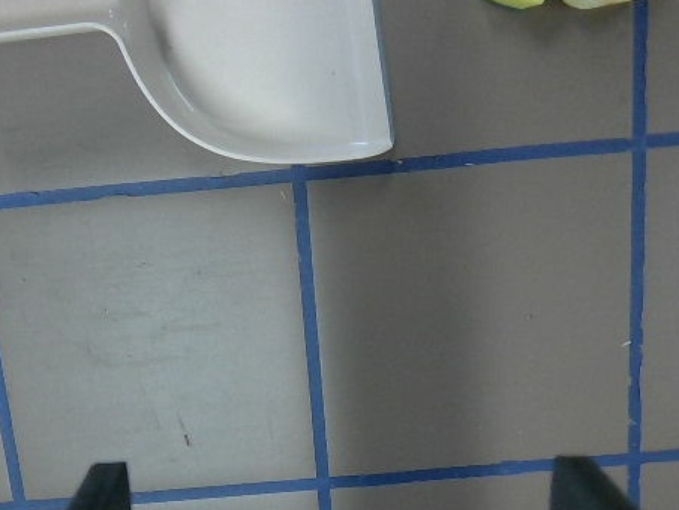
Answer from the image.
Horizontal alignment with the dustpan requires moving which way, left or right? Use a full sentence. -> To reach the dustpan, the hand has to go left.
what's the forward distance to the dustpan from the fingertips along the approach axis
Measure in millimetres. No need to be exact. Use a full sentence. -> The forward distance from the fingertips along the gripper's axis to the dustpan is 353mm.
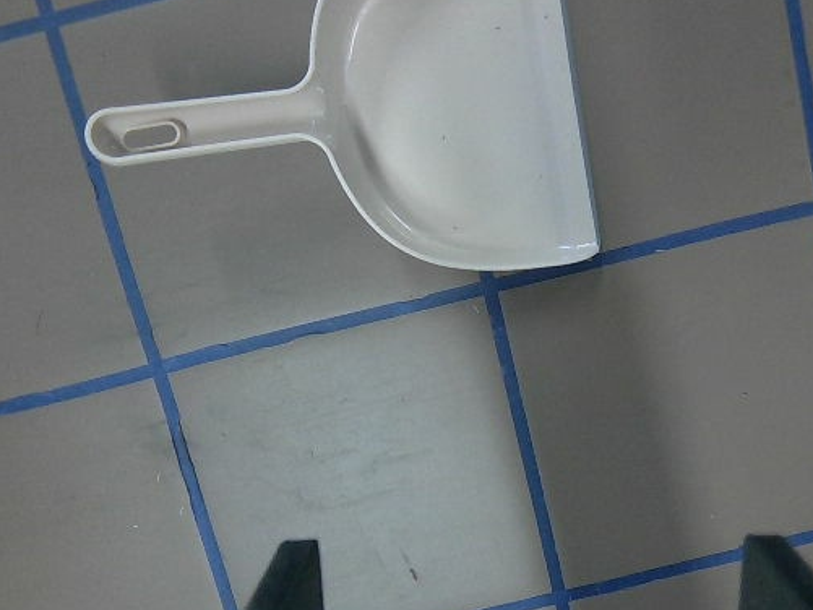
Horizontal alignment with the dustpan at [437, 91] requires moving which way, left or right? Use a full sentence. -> To reach the dustpan, the hand has to go left.
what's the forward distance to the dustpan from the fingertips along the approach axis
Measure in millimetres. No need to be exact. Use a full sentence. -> The forward distance from the fingertips along the gripper's axis to the dustpan is 381mm.
